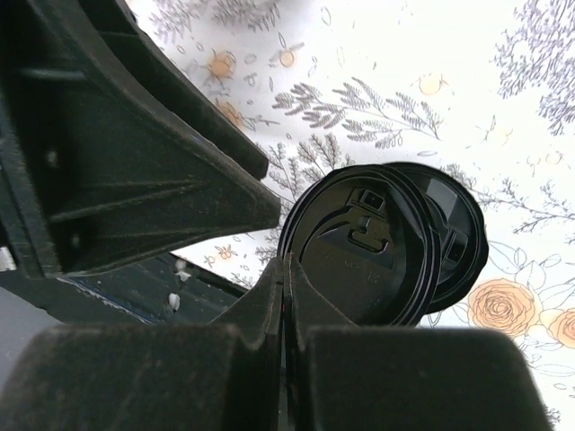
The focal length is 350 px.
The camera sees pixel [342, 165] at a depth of 23 centimetres.
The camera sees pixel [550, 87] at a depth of 18 centimetres.
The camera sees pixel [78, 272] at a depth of 11 centimetres.
